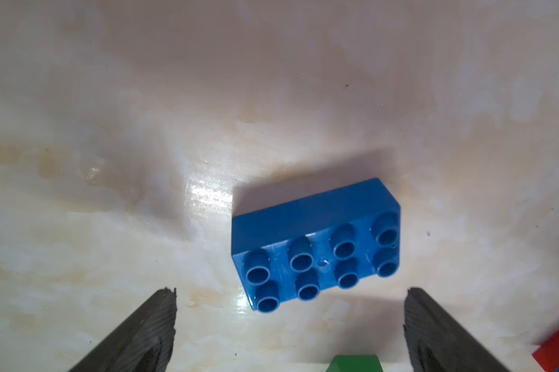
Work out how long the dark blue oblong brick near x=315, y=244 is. 6.2cm.
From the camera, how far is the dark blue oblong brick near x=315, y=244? 9.9cm.
